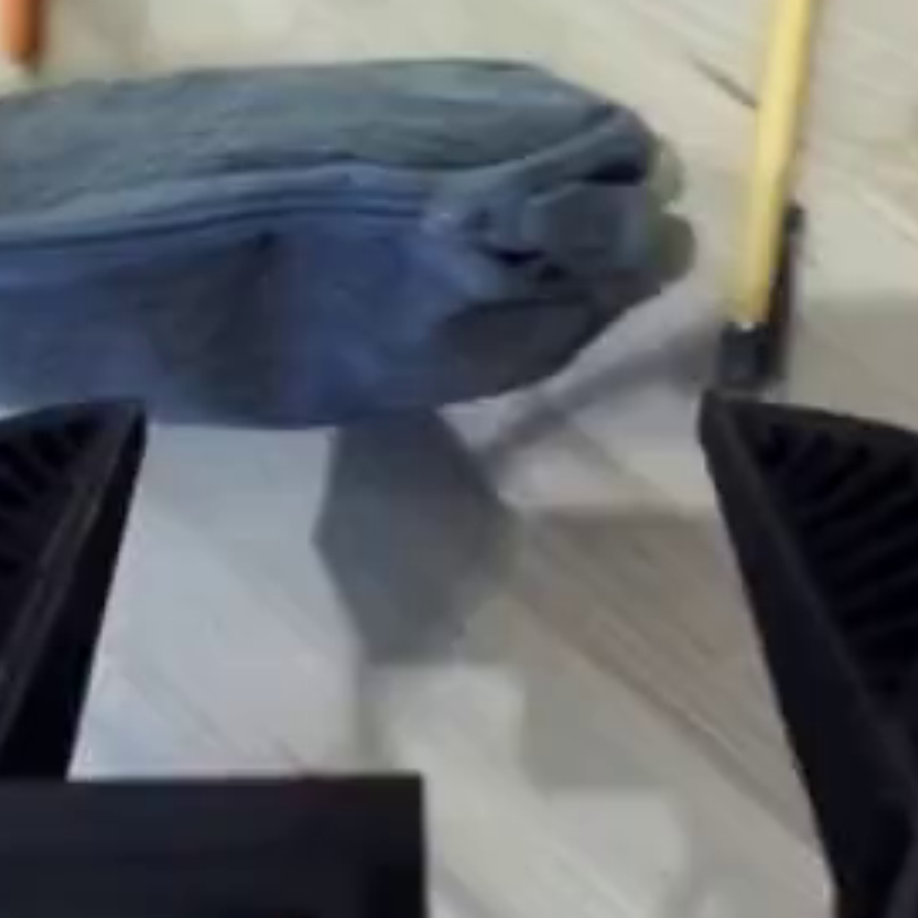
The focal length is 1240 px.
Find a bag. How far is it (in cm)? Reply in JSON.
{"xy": [333, 245], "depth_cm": 25.6}
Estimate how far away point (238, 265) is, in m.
0.261
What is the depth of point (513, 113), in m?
0.263
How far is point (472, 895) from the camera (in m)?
0.324
